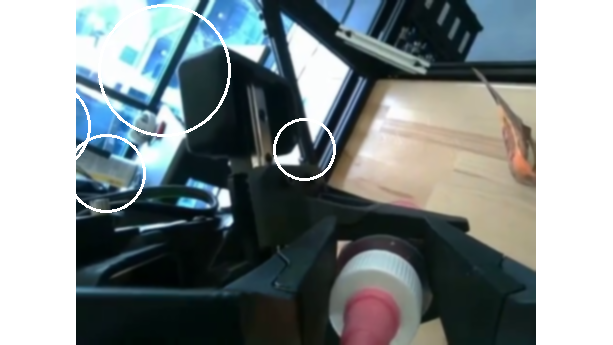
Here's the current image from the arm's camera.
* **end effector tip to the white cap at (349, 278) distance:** 28 millimeters
